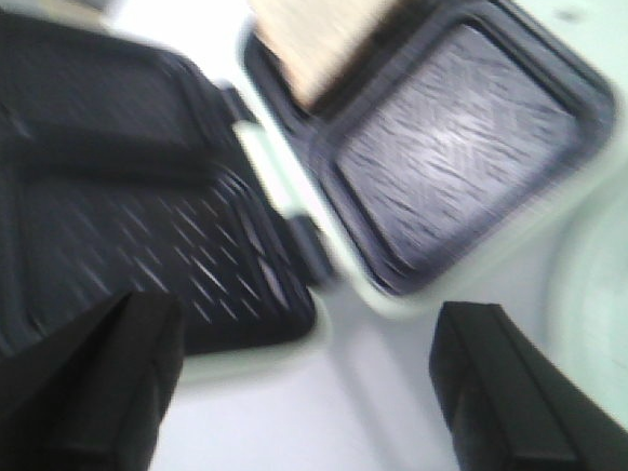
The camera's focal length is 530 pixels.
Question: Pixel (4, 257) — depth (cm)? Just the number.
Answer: 21.1

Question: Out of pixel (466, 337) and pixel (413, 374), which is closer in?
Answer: pixel (466, 337)

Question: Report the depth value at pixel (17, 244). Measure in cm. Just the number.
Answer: 21.7

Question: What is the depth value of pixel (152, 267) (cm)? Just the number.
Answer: 23.9

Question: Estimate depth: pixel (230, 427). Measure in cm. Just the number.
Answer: 41.0

